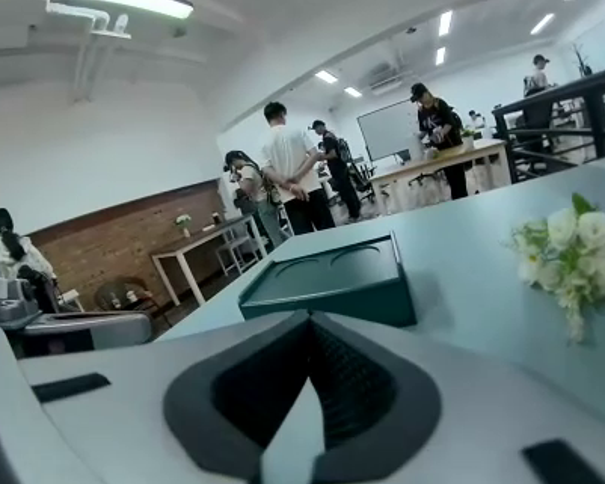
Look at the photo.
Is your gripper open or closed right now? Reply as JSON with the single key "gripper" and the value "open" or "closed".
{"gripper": "open"}
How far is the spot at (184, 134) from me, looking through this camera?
2.88 m
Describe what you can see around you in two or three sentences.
A pale work surface lies in front of the gripper, with a dark green tray-like object on it and white flowers to the right. Beyond it, several people are standing around a bright room with white walls, tables and a whiteboard. Part of a wall on the left is brick, and lights hang from the ceiling.
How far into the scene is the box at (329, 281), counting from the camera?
0.31 m
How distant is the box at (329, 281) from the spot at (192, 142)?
3.49 m
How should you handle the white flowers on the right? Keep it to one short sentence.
Move them gently, without squeezing or crushing the petals.
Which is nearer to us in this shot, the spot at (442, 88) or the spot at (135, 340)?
the spot at (135, 340)
